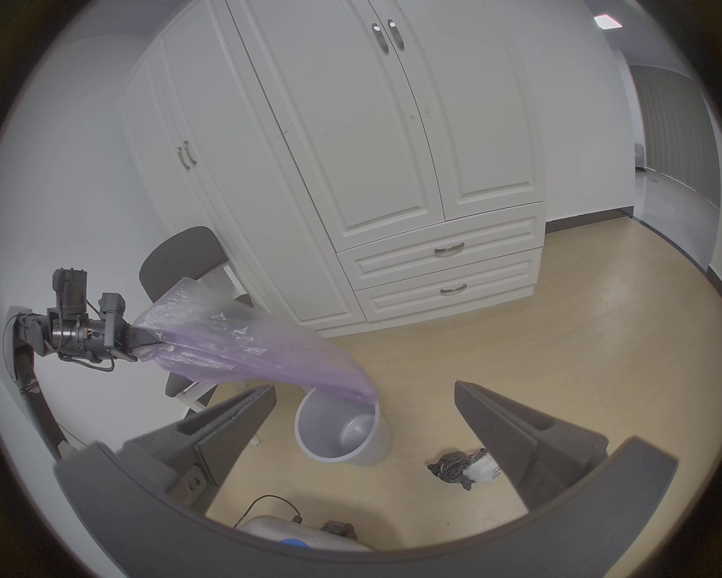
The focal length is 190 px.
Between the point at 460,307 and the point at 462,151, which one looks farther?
the point at 460,307

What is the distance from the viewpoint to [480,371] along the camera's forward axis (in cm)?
59.2

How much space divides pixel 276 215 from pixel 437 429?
35.03 inches

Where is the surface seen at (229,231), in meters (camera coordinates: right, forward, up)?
(-0.534, 0.689, 0.239)

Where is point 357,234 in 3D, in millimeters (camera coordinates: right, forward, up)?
(-11, 660, 190)

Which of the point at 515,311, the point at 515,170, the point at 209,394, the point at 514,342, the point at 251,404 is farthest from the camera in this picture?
the point at 209,394

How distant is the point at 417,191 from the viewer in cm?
55.6

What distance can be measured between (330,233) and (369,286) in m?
0.26

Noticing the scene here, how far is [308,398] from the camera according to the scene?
1.616ft

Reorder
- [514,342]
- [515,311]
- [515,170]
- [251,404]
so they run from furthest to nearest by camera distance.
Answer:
[515,311]
[514,342]
[515,170]
[251,404]

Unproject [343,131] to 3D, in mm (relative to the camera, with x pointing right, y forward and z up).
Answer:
(-49, 470, 457)

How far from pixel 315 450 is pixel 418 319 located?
66.7 cm

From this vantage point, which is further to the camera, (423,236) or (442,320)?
(442,320)

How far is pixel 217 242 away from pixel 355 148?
64.4 centimetres

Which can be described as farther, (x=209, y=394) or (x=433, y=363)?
(x=209, y=394)

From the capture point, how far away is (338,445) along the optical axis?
0.54 m

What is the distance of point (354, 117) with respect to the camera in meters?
0.44

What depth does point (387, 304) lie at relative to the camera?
83.3 centimetres

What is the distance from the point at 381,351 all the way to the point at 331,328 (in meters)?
0.28

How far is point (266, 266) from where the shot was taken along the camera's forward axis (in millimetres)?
774

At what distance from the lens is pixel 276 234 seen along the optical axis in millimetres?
687

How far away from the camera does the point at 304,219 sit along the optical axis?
645mm

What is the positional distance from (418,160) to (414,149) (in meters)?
0.03
